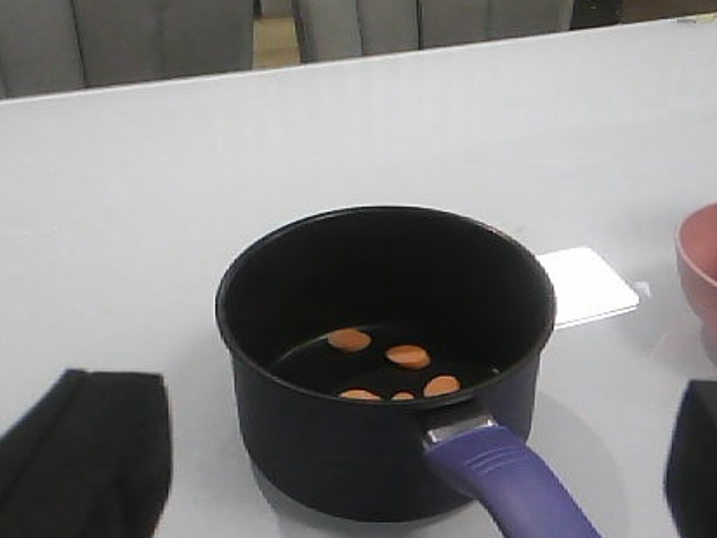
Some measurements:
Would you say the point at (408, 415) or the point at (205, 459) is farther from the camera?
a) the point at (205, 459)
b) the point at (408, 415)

a) the point at (205, 459)

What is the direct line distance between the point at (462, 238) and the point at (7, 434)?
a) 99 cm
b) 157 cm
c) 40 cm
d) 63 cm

c) 40 cm

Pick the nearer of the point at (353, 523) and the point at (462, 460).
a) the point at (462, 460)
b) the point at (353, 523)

a) the point at (462, 460)

